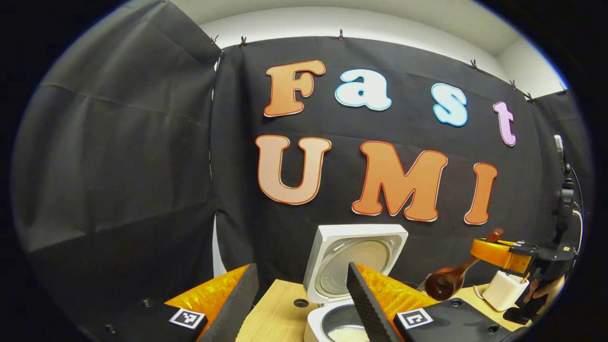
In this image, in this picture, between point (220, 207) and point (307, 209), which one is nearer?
point (307, 209)

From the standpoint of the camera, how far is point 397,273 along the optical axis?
656mm

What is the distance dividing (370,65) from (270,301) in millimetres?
1176

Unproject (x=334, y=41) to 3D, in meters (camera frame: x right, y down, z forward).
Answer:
(0.152, -0.734, 0.762)

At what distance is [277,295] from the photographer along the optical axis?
23.96 inches

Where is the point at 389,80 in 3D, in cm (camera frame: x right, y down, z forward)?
(36.4, -45.0, 70.1)

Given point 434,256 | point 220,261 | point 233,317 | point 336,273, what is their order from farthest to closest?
point 220,261 → point 434,256 → point 336,273 → point 233,317

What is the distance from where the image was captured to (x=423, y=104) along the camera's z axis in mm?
666

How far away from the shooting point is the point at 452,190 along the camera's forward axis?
62.5 cm

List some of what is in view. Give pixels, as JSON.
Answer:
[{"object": "white chopstick holder", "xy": [504, 290]}, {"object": "wooden spoon", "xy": [446, 281]}]

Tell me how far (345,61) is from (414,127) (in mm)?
451

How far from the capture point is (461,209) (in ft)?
2.00

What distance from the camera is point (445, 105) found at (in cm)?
63.8

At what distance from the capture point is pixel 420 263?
636 millimetres

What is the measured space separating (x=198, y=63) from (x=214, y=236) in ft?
3.20

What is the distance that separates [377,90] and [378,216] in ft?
1.90

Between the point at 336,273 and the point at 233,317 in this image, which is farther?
the point at 336,273

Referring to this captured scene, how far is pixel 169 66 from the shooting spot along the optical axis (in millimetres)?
523
